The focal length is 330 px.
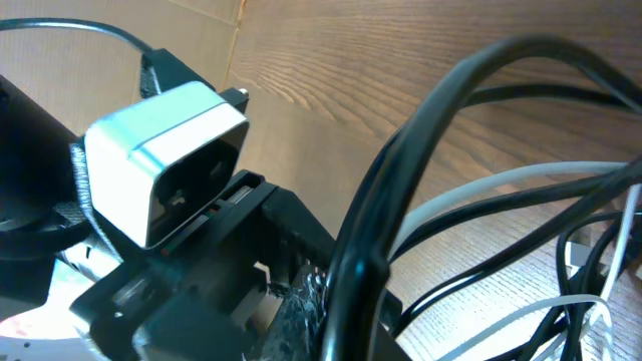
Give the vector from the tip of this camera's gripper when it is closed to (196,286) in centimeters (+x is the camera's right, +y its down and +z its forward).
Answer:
(-4.7, 0.7, 3.1)

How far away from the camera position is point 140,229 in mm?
106

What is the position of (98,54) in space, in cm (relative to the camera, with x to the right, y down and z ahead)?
(-52.2, -29.6, 76.7)

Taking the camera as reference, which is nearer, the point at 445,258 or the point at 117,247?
the point at 117,247

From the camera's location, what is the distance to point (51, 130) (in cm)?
14.3

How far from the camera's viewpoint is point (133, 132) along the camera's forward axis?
8.7 centimetres

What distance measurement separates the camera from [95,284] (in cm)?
11.8

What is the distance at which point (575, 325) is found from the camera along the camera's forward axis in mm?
176

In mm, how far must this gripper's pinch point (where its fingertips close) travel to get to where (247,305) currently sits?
83

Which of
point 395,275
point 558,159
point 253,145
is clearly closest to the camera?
point 558,159

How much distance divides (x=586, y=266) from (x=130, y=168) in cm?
23.2

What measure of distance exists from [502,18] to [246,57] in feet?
2.109

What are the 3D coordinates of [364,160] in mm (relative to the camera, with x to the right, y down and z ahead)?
(55, -21, 387)

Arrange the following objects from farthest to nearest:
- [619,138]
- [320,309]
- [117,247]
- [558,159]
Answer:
[558,159] > [619,138] > [117,247] > [320,309]

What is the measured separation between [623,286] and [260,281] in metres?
0.206

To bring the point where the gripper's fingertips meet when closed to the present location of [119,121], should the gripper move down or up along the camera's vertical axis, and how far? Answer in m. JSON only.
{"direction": "up", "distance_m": 0.050}

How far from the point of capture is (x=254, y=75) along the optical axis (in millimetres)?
731

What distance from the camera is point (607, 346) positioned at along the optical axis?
18.8 centimetres

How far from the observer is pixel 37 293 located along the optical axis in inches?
6.77

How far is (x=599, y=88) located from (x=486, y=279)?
0.151 meters

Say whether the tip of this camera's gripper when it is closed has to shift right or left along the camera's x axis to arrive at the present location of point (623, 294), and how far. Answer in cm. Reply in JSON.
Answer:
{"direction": "right", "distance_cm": 17.5}

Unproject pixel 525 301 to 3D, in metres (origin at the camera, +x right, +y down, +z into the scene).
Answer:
(0.145, 0.086, 0.226)

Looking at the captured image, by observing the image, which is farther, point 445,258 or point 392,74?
point 392,74

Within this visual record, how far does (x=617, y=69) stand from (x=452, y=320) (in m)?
0.211

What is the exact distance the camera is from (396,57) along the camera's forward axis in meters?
0.362

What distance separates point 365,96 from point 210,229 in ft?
1.002
